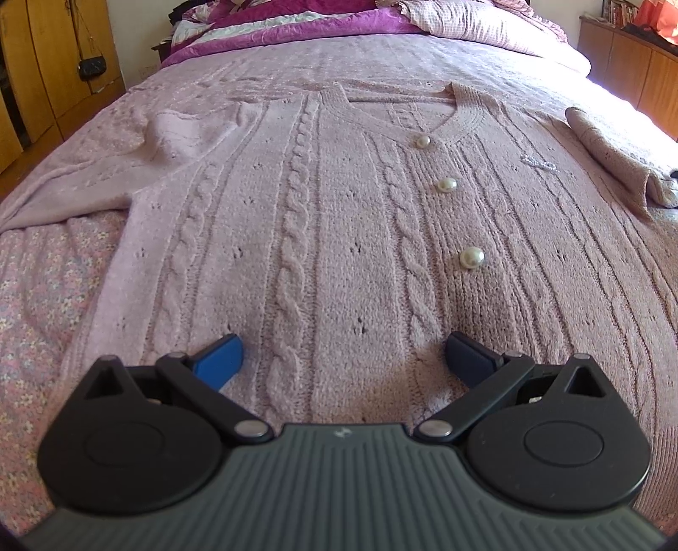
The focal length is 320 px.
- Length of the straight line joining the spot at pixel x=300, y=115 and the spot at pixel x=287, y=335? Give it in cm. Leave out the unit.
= 26.9
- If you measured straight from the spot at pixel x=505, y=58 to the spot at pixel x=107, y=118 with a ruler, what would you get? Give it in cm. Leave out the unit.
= 113.8
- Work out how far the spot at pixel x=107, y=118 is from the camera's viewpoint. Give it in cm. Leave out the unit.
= 53.3
